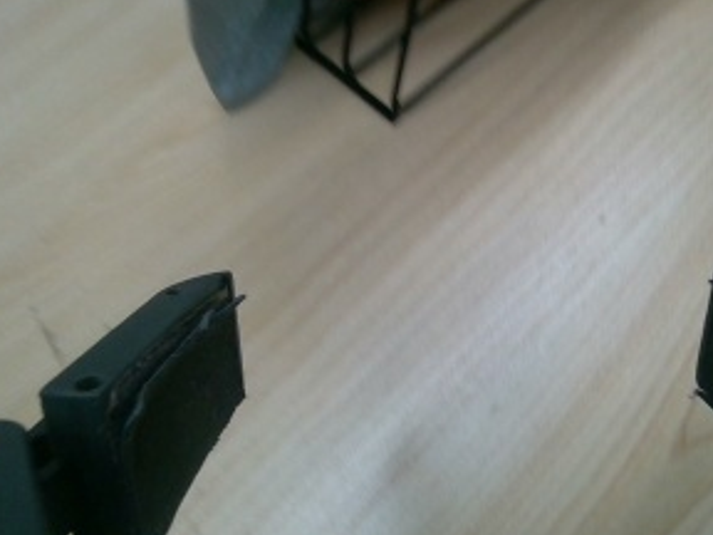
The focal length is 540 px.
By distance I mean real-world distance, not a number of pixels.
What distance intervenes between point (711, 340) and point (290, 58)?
0.727 ft

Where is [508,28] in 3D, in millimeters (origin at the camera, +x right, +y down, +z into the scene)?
(69, -108, 235)

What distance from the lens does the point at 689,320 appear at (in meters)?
0.166

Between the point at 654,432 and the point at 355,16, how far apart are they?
0.220 metres

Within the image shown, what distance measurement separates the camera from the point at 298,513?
17.2cm

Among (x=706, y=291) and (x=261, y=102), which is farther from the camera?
(x=261, y=102)

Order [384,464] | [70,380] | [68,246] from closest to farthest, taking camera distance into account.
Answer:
[70,380], [384,464], [68,246]

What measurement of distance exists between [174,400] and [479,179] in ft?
0.515

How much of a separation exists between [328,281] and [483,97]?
10.2 cm

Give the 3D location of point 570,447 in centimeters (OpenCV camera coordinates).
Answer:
(6.6, 5.6, 16.0)

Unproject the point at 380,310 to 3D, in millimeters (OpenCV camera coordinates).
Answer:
(9, 16, 194)

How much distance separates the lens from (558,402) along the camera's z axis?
166mm

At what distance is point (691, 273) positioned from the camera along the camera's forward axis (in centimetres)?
17.2

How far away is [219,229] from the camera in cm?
22.5

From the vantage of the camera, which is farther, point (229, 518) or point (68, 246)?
point (68, 246)

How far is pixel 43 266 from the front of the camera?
0.778 ft

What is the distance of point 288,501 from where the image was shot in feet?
0.571

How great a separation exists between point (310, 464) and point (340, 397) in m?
0.023

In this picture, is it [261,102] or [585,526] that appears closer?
[585,526]

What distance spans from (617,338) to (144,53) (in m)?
0.258

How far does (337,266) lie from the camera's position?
205 mm

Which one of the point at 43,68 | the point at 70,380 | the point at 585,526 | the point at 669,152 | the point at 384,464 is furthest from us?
the point at 43,68

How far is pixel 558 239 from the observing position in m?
0.189
